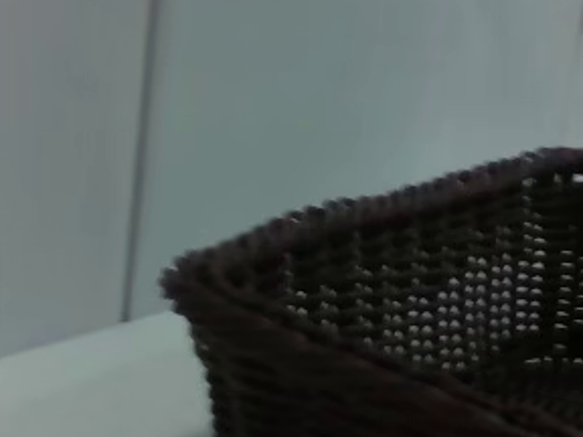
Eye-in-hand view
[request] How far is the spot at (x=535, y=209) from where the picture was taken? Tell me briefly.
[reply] From the viewpoint of this photo, the spot at (x=535, y=209) is 67.7 centimeters away.
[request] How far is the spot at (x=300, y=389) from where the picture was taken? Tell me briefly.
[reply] From the viewpoint of this photo, the spot at (x=300, y=389) is 42.7 centimeters away.
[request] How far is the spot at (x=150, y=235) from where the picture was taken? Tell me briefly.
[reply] From the viewpoint of this photo, the spot at (x=150, y=235) is 67.4 centimeters away.
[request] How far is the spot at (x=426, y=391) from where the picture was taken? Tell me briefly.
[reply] From the viewpoint of this photo, the spot at (x=426, y=391) is 40.0 centimeters away.
